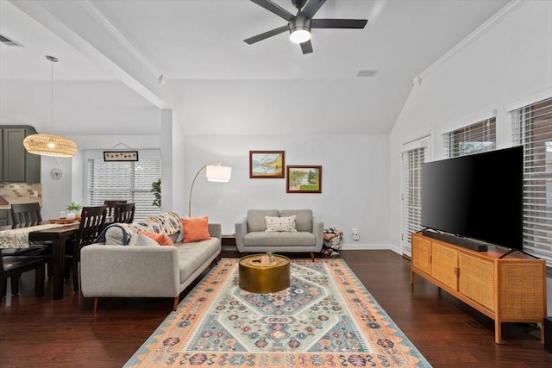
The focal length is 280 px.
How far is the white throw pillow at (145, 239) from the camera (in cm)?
298.4
